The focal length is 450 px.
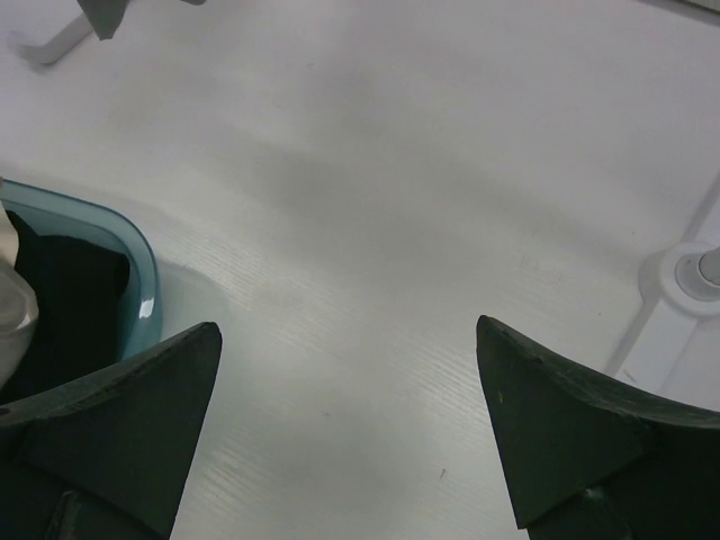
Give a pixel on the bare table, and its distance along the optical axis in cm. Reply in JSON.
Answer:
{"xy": [371, 204], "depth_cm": 37.0}

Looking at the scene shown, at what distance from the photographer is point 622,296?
337 mm

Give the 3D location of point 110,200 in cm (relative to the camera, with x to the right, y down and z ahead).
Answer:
(-22.0, -6.3, 38.5)

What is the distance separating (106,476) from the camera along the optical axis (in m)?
0.083

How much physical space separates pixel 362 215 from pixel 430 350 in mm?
122

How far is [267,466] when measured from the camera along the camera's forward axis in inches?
12.48

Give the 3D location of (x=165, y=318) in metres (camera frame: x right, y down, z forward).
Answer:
(-0.156, 0.036, 0.352)

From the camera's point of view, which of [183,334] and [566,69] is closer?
[183,334]

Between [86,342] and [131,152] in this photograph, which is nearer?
[86,342]

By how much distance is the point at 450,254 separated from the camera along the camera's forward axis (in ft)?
1.162

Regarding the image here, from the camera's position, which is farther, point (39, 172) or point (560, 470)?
point (39, 172)

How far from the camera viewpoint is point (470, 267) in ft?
1.149

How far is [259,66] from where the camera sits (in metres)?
0.416

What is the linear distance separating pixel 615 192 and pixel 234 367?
33.5 cm

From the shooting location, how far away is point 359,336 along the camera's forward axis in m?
0.340

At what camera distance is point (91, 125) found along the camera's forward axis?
40.9cm

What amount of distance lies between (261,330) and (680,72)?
16.72 inches

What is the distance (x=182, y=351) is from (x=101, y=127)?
0.381 meters
